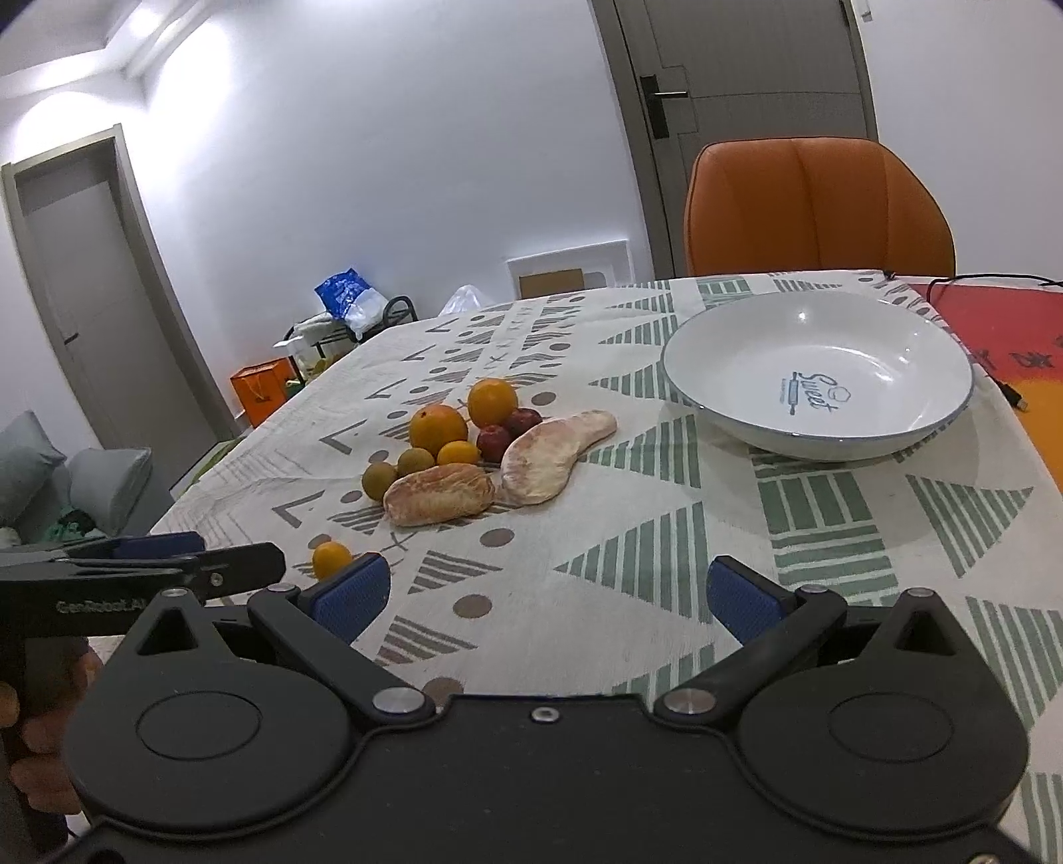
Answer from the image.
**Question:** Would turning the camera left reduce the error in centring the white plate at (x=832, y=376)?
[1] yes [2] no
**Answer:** [2]

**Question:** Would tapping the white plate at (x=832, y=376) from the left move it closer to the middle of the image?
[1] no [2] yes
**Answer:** [1]

